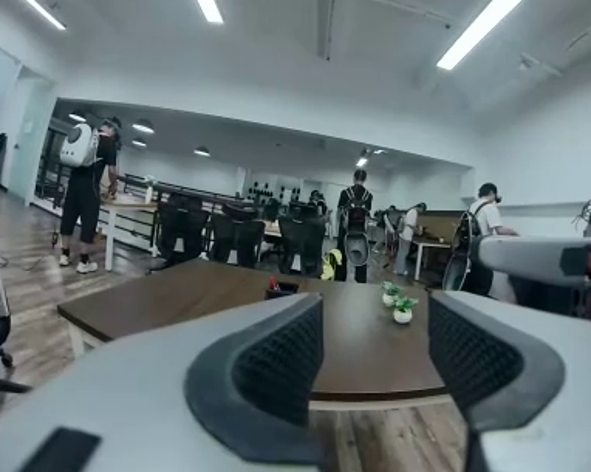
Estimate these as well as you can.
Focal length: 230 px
is the spot at pixel 430,195 more distant from the lens than the spot at pixel 248,297
True or false? -> True.
So how far away from us is the spot at pixel 478,215 in this picture? -> 6.0 feet.
Report the depth value at the spot at pixel 498,189. -> 7.9 feet.
What's farther from the viewpoint: the spot at pixel 430,259 or the spot at pixel 197,205? -> The spot at pixel 430,259.
What's the length of the vector from the spot at pixel 248,297 to the spot at pixel 432,28? -> 10.4 feet.
